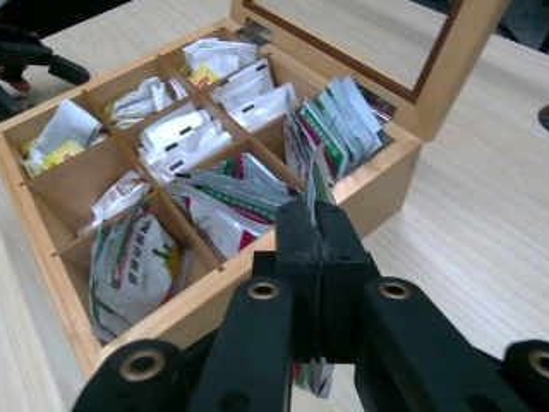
Prompt: What's the distance to the spot at (x=306, y=349) from the camera position? Measure in centimeters. Roughly is fine.
Response: Around 8 centimetres

Prompt: How much further from the camera does the spot at (x=352, y=33) appear to be than the spot at (x=290, y=155)? Measure in centimeters. Roughly is fine.
Response: Around 19 centimetres

Prompt: What distance is there between the spot at (x=352, y=33) and the box located at (x=40, y=206)? Measure in centimeters. Roughly is fine.
Response: Around 39 centimetres

Prompt: Compute the depth of the box located at (x=40, y=206) in camera coordinates. Measure in centimeters. Roughly is fine.
Response: Around 25 centimetres

Prompt: In this picture, how far from the camera is the spot at (x=335, y=67)? Measure in centimeters. Roughly is fine.
Response: Around 28 centimetres

Prompt: What distance is the spot at (x=548, y=327) from the camera at? Measure in centimeters. Roughly is fine.
Response: Around 24 centimetres

Prompt: Which of the spot at (x=482, y=316) and the spot at (x=155, y=93) is the camera farther from?
Response: The spot at (x=155, y=93)

